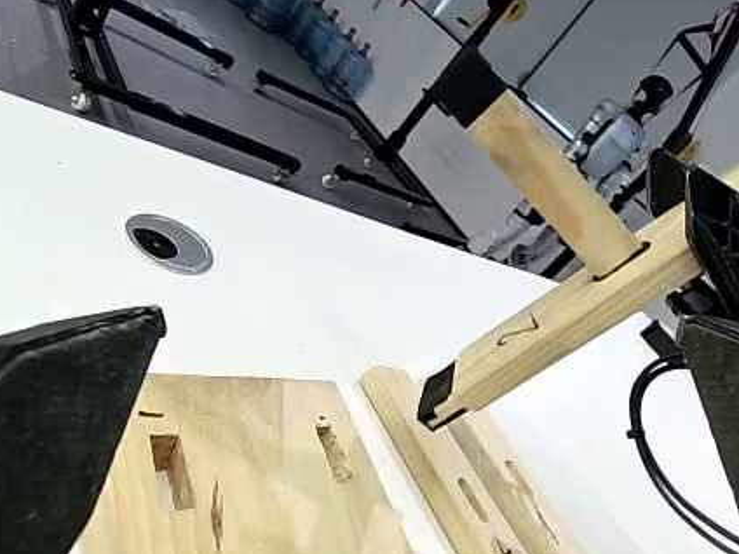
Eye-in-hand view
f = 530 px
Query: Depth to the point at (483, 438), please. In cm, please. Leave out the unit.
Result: 39.3
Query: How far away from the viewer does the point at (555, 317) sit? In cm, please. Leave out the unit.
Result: 26.6
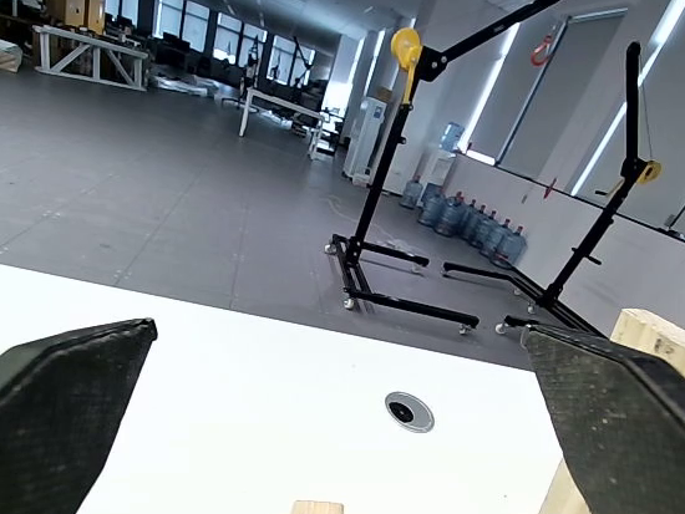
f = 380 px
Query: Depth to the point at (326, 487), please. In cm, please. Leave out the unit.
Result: 28.3
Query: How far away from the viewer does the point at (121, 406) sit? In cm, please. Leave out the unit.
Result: 8.2
